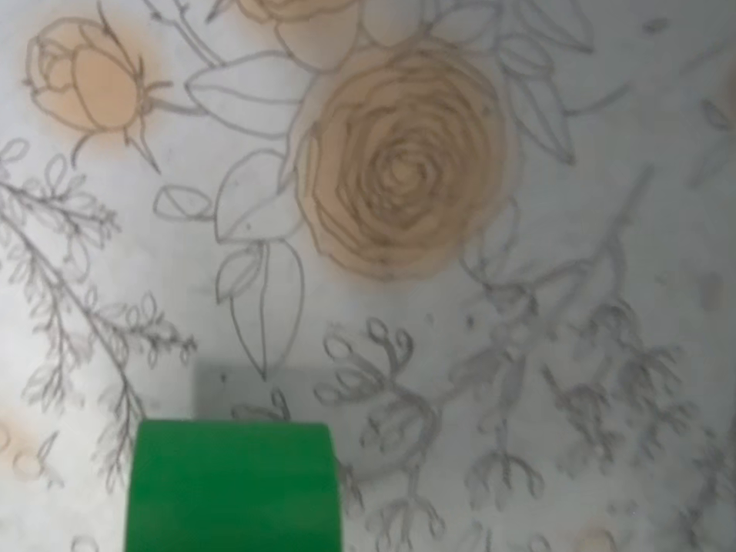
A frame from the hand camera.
Say the depth of the spot at pixel <646, 256>.
(a) 75.3 cm
(b) 11.9 cm
(c) 22.0 cm
(d) 40.7 cm
b
I wonder if the spot at pixel <618, 387> is further away from the camera than the spot at pixel <393, 85>.
(a) Yes
(b) No
a
Need to know how much deeper the spot at pixel <724, 295> is than the spot at pixel <316, 47>.
(a) 7.2 cm
(b) 3.7 cm
(c) 1.9 cm
(d) 0.9 cm
b
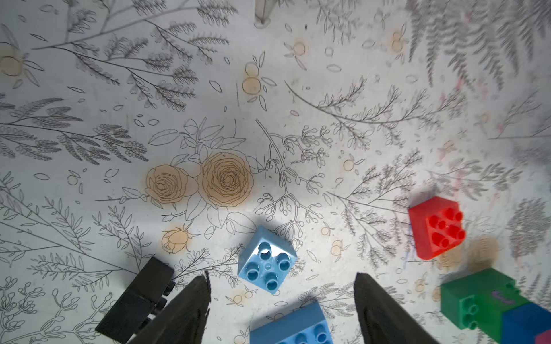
Say the depth of the spot at pixel <403, 203>.
(a) 17.3 cm
(b) 31.6 cm
a
Need to know how much deeper the spot at pixel <421, 260> is than the spot at pixel <227, 32>.
(a) 8.7 cm
(b) 5.6 cm
(c) 3.7 cm
(d) 13.4 cm
b
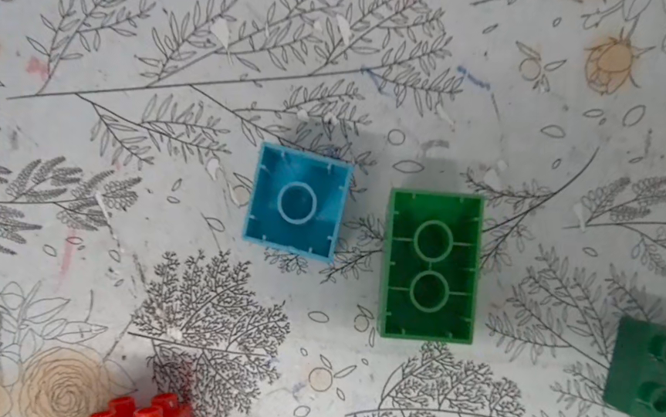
Say the depth of the spot at pixel <623, 289>.
(a) 49.4 cm
(b) 31.2 cm
(c) 19.7 cm
c
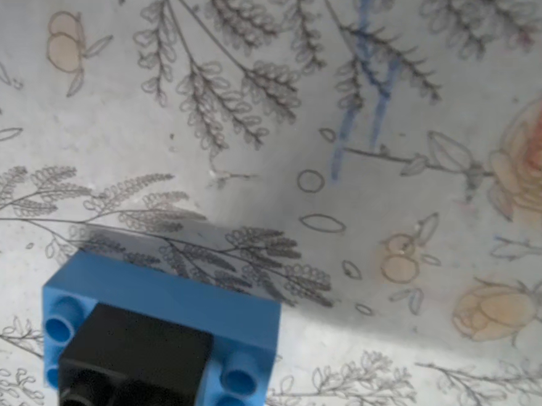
Say the depth of the spot at pixel <187, 344>.
(a) 9.7 cm
(b) 4.7 cm
(c) 20.2 cm
a
